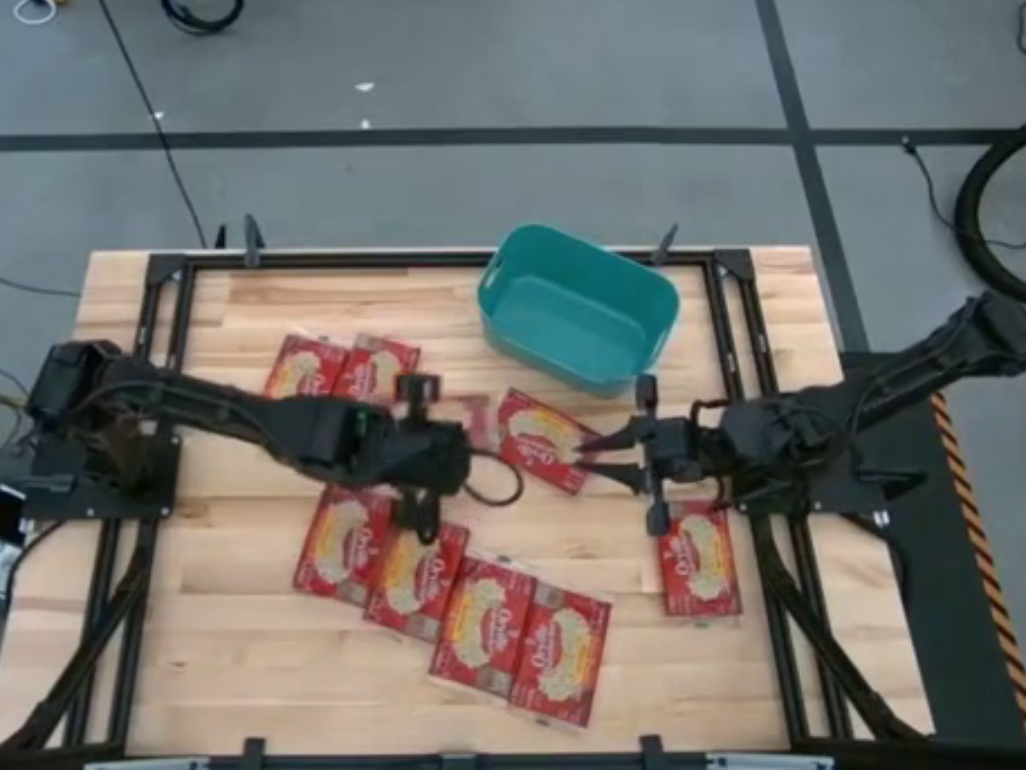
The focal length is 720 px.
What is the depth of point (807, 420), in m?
0.777
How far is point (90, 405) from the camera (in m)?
0.648
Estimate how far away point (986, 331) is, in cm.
78.5
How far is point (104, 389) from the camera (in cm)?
63.4
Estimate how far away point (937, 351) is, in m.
0.750
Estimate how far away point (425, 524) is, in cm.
81.2
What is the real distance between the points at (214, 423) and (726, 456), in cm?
53.6
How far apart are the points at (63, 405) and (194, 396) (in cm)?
12.6
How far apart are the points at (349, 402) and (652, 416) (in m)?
0.347
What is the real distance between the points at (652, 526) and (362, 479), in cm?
32.0
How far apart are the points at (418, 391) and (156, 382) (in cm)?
28.4
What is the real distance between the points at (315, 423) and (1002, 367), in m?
0.722
